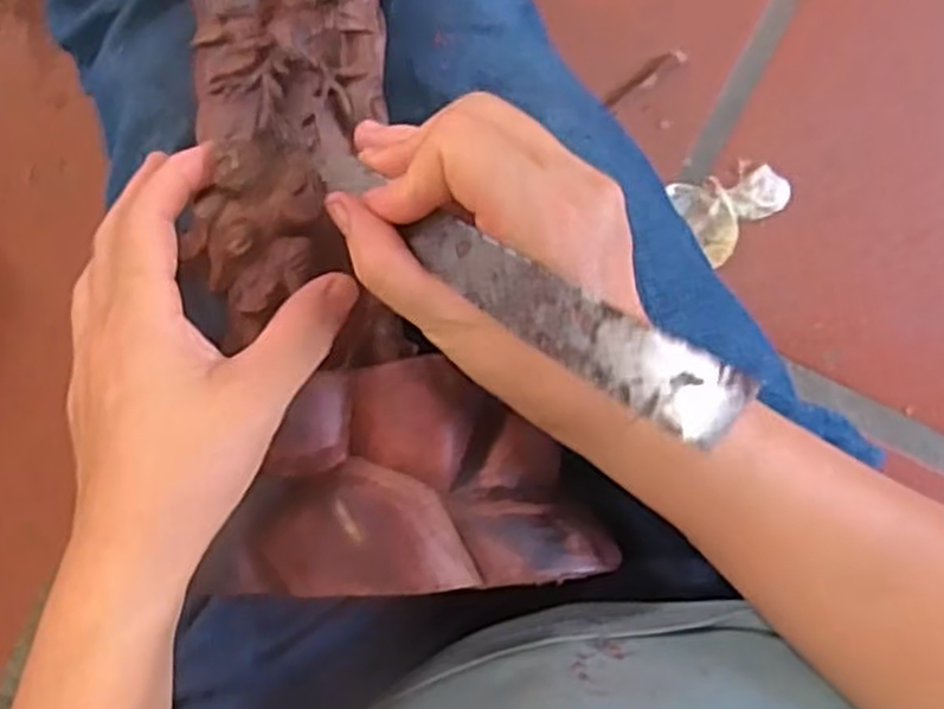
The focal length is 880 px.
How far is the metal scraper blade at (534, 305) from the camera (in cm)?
26.3
